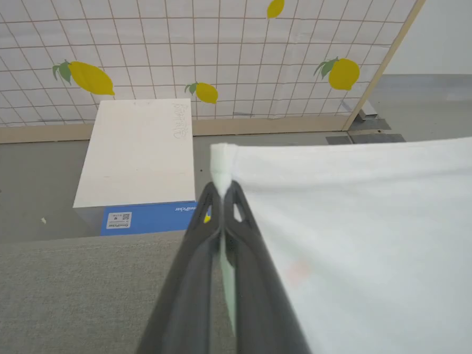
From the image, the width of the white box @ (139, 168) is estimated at 8.8 inches.
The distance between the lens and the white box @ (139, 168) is 20.8 inches.
